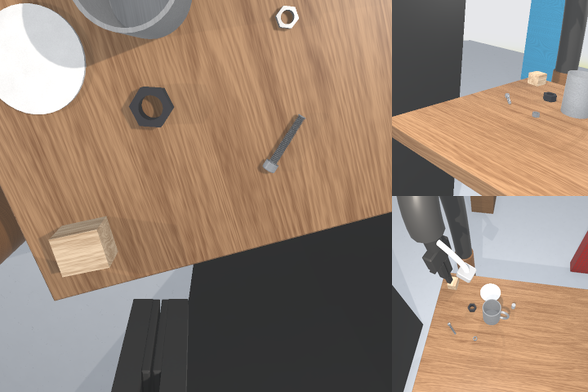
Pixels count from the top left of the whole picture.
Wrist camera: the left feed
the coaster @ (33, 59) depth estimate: 37.0 cm
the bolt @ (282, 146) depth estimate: 37.5 cm
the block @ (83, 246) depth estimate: 38.9 cm
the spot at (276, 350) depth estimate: 80.3 cm
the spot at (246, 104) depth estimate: 37.5 cm
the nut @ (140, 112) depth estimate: 36.9 cm
